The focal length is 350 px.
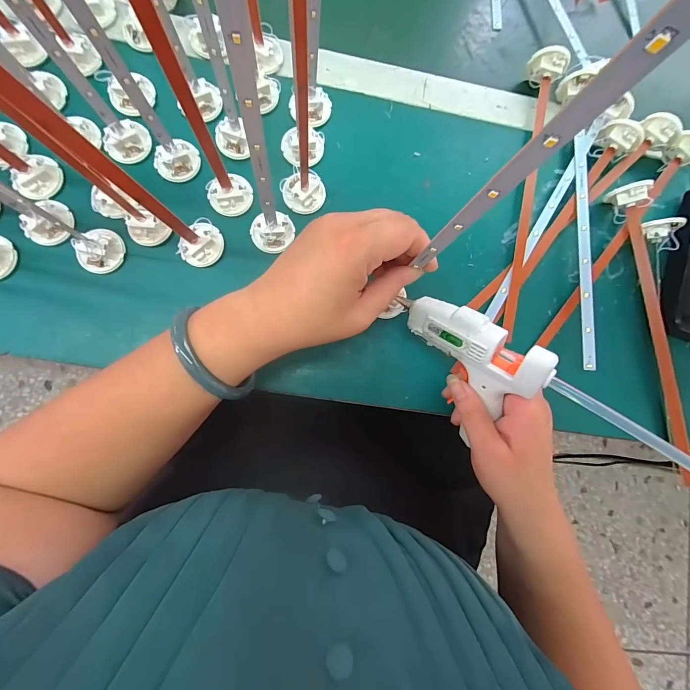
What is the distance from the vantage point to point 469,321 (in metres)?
0.260

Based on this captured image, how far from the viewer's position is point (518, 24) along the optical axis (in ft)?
1.239

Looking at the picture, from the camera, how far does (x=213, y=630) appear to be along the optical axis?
0.142 m

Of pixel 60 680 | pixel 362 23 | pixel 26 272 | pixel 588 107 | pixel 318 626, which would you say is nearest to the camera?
pixel 588 107

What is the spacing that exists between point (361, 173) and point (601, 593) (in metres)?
1.395

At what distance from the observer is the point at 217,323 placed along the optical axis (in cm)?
21.8

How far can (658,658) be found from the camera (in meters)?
1.022

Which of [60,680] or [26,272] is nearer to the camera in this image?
[60,680]

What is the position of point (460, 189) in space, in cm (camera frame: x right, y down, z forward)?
(11.3, -15.2, 34.2)

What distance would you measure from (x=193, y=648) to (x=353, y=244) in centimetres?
19.4

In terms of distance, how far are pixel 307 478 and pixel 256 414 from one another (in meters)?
0.096

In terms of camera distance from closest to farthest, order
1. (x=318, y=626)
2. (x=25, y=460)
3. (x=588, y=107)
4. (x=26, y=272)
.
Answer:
(x=588, y=107) → (x=318, y=626) → (x=25, y=460) → (x=26, y=272)

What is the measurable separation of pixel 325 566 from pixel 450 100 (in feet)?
1.357

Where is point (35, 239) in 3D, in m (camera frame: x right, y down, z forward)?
(-0.263, -0.090, 0.297)

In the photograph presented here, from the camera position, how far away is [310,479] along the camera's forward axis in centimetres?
40.4

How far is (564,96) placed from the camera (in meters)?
0.354

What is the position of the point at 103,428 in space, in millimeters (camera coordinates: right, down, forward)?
(-147, 51, 213)

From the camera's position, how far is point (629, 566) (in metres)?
1.058

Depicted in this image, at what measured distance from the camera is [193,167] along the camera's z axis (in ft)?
1.040

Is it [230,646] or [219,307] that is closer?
[230,646]

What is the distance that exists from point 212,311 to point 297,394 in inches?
4.62

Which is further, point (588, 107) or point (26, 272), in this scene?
point (26, 272)

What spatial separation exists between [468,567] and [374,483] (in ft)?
0.608
